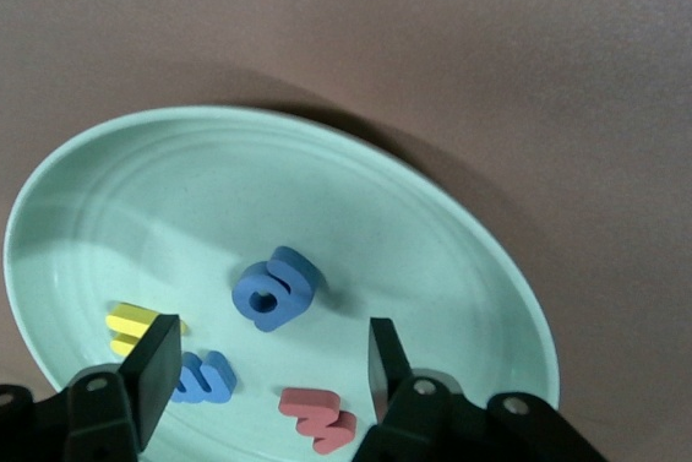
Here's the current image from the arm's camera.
Calculate the end-effector-frame translation, excluding approach, that aligns the gripper with the round pale mint-green plate at 398,206. Give it in millimetres. No need to be exact.
=> right: 40 and up: 53
